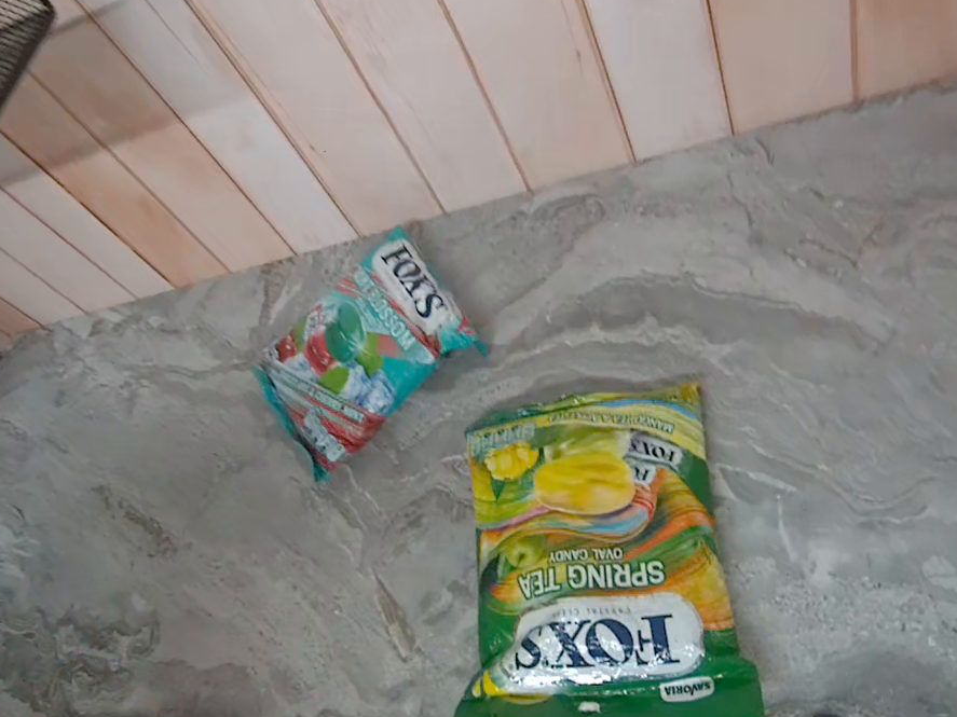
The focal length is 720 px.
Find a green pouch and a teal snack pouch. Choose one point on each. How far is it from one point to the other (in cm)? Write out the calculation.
Green pouch: pixel (607, 610), depth ≈ 33.3 cm
Teal snack pouch: pixel (384, 327), depth ≈ 47.5 cm
Offset across the image ≈ 17.3 cm
Depth offset = 47.5 − 33.3 = 14.2 cm
Total distance = √(offset across the image² + depth offset²) = √(17.3² + 14.2²) = 22.4 cm
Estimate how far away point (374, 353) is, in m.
0.470
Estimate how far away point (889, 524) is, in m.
0.329
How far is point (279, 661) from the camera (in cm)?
43.4
